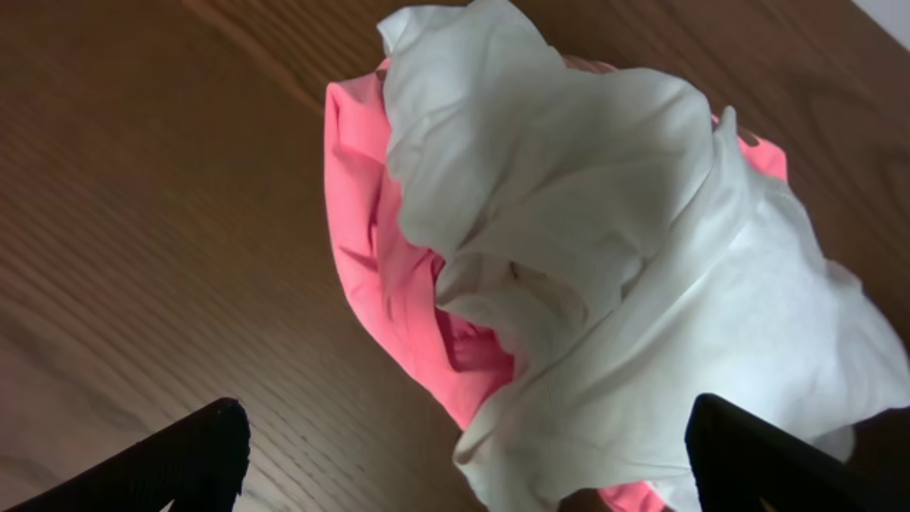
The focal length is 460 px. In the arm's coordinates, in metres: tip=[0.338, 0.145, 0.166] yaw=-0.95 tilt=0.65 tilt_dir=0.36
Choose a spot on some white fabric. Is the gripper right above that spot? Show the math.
White fabric: at (643, 272)
Spot straight below the gripper: (396, 365)
Offset right in the picture ≈ 0.105 m
Offset up in the picture ≈ 0.047 m
Picture right, in the arm's axes = (cos(yaw), sin(yaw)) = (cos(-0.95), sin(-0.95)) = (0.582, -0.813)
Picture up, in the arm's axes = (-sin(yaw), cos(yaw)) = (0.813, 0.582)
Move = offset right × picture right + offset up × picture up = 0.105 × (0.582, -0.813) + 0.047 × (0.813, 0.582) = (0.099, -0.058) m
Target = tip + move = (0.338, 0.145) + (0.099, -0.058) = (0.437, 0.087) m
Length of the move = √(0.099² + (-0.058)²) = 0.115 m
Lined up (within 0.02 m)? 0.115 ≥ 0.02, so no
